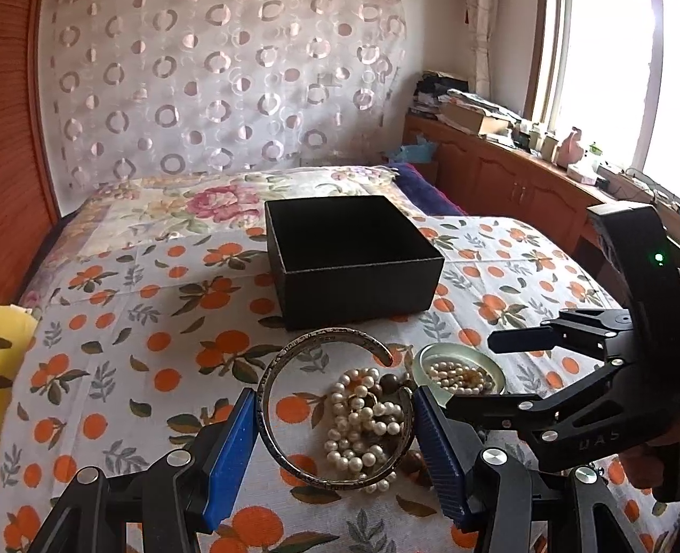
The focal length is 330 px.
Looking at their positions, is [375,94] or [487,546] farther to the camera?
[375,94]

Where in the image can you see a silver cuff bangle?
[274,391]

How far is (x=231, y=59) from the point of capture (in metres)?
1.582

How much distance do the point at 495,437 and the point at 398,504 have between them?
82 millimetres

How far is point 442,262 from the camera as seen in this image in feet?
0.821

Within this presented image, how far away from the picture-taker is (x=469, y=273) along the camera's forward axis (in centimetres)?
34.3

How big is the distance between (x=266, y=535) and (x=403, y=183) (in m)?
1.405

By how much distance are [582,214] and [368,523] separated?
4.724 ft

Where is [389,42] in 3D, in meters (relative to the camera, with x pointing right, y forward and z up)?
(0.328, 1.790, 1.588)

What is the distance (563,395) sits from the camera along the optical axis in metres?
0.120

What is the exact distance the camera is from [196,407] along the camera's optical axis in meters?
0.188

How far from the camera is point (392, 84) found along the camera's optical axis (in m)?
1.988

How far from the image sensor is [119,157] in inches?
64.26

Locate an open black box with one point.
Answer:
(354, 260)

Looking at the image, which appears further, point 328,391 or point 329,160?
point 329,160

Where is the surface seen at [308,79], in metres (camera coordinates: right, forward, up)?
(-0.194, 1.818, 1.265)

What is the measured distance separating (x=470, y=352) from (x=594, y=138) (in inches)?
70.55

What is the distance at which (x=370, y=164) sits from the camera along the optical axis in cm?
226.6

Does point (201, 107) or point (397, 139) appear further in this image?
point (397, 139)
